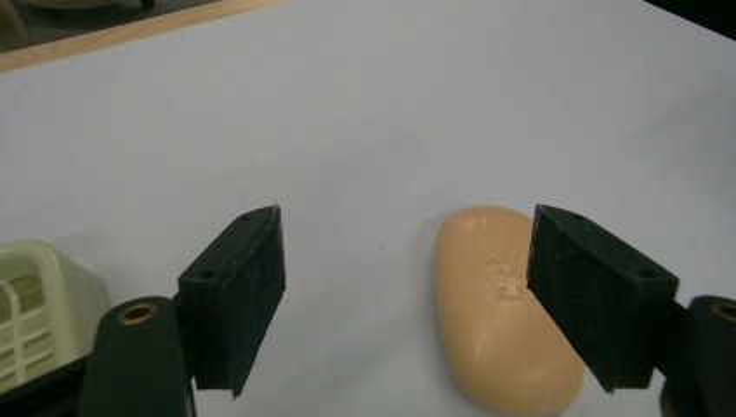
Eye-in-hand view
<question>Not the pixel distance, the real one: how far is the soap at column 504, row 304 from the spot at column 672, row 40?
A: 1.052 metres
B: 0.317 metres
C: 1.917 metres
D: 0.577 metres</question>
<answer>B</answer>
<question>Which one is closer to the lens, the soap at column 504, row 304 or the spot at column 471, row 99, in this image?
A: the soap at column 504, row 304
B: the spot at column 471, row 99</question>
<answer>A</answer>
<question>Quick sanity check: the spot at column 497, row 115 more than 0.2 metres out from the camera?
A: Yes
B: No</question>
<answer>A</answer>
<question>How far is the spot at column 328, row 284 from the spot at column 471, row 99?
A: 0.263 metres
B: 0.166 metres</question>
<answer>B</answer>
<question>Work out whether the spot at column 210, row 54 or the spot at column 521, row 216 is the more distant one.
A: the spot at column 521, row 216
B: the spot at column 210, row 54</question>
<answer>B</answer>
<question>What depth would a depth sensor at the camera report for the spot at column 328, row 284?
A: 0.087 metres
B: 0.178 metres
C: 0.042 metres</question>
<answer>B</answer>
